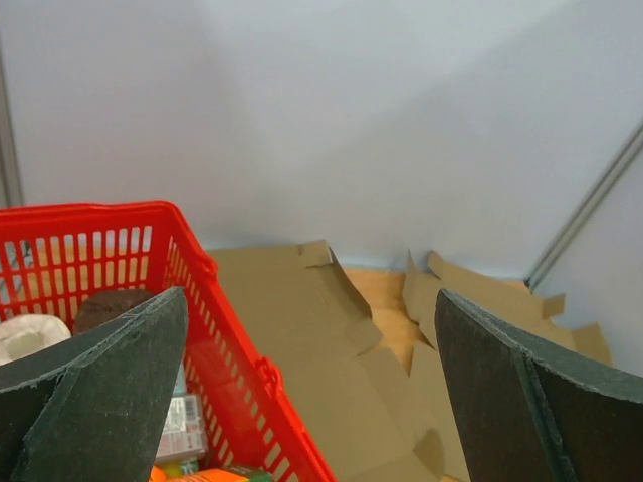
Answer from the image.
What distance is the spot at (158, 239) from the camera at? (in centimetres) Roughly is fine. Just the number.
59
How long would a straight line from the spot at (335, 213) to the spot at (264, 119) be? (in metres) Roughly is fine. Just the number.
0.26
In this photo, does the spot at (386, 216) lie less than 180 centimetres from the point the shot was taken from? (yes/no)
yes
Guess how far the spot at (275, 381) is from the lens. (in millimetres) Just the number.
412
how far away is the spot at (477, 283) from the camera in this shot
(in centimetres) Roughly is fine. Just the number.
107
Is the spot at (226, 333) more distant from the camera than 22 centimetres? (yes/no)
yes
